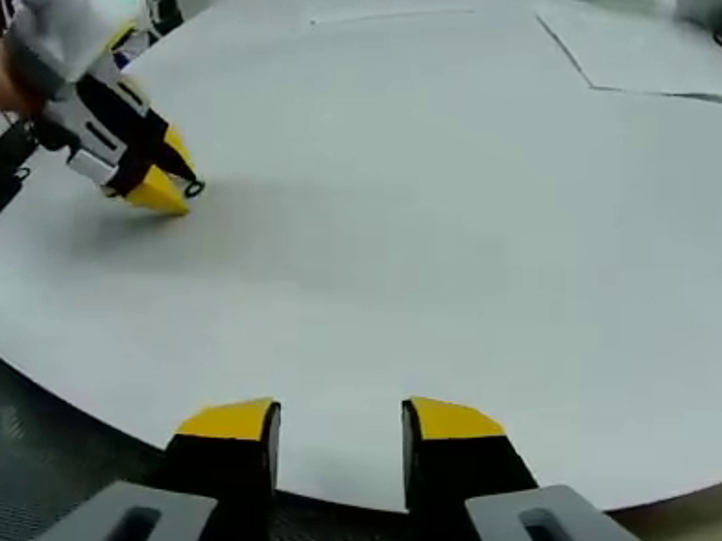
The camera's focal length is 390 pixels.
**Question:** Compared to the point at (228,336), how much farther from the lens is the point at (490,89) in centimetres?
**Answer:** 11 cm.

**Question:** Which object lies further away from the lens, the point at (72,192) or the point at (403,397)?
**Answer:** The point at (72,192).

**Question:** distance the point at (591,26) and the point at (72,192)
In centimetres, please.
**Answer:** 68 cm.

